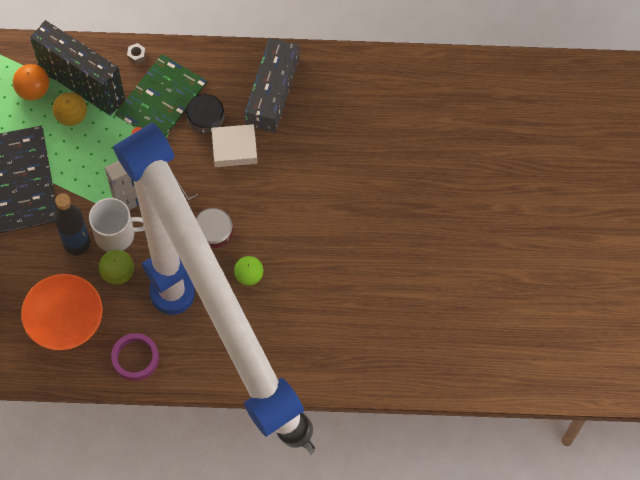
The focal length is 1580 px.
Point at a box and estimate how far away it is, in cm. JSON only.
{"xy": [234, 145], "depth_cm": 352.4}
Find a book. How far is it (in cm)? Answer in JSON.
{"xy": [161, 95], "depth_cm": 359.2}
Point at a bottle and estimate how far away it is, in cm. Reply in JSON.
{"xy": [71, 226], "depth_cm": 331.6}
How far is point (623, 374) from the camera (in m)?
3.367
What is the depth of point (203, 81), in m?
3.608
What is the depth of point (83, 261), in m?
3.447
